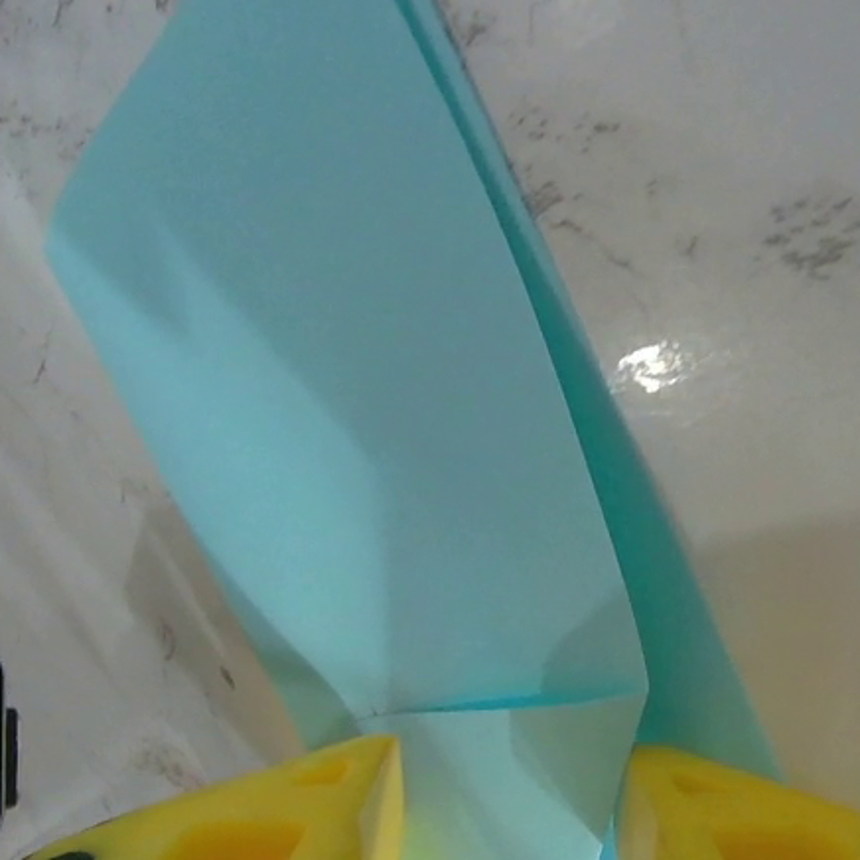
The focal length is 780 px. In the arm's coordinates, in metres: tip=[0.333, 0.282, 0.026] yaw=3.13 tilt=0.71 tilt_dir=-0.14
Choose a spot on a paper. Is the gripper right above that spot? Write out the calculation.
Paper: pixel (330, 395)
Going straight down, the gripper lands at: (566, 735)
Error right in the picture ~ -0.042 m
Error up in the picture ~ 0.039 m
Picture right, in the arm's axes = (cos(yaw), sin(yaw)) = (cos(3.13), sin(3.13)) = (-1.000, 0.012)
Picture up, in the arm's axes = (-sin(yaw), cos(yaw)) = (-0.012, -1.000)
Move = error right * picture right + error up * picture up = -0.042 * (-1.000, 0.012) + 0.039 * (-0.012, -1.000) = (0.042, -0.040) m
New position = tip + move = (0.333, 0.282) + (0.042, -0.040) = (0.375, 0.242) m
Length of the move = sqrt(0.042**2 + (-0.040)**2) = 0.058 m
Lined up (within 0.02 m)? 0.058 >= 0.02, so no
